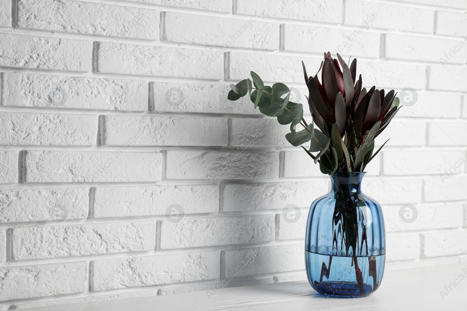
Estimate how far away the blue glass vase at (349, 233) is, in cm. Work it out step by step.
Opposite edges: (345, 172), (345, 296)
True size ≈ 20.4 cm
Size in pixels = 296 - 172 = 124 px
Focal length ≈ 1050 px
Depth = focal length * true size / size in pixels = 1050 * 20.4 / 124 = 172.7 cm
